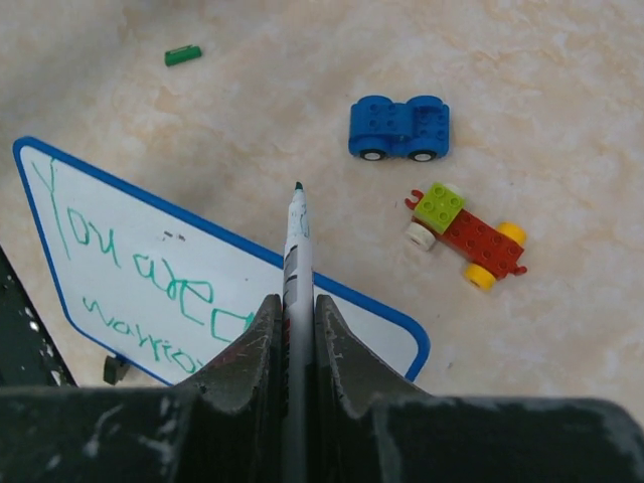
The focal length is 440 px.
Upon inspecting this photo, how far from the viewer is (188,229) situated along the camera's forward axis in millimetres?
256

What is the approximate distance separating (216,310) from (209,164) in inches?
8.61

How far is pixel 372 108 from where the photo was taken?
0.411 meters

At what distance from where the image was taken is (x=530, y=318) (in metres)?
0.391

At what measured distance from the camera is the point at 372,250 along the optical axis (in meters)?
0.421

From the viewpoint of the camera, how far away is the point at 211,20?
1.641ft

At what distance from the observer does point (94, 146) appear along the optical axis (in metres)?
0.483

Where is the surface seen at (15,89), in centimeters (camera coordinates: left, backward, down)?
(36.9, -51.4, -18.4)

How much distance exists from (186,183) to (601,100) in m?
0.425

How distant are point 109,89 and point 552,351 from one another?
21.20 inches

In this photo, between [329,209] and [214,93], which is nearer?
[329,209]

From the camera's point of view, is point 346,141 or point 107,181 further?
point 346,141

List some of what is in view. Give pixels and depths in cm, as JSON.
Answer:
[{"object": "marker", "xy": [297, 252], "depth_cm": 15.0}]

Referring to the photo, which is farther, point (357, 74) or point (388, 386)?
point (357, 74)

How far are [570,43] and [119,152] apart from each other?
0.489 m

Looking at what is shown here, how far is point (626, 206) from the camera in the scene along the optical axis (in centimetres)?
40.2

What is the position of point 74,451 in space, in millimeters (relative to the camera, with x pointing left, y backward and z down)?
(18, -30, 15)

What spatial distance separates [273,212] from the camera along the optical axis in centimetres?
44.1
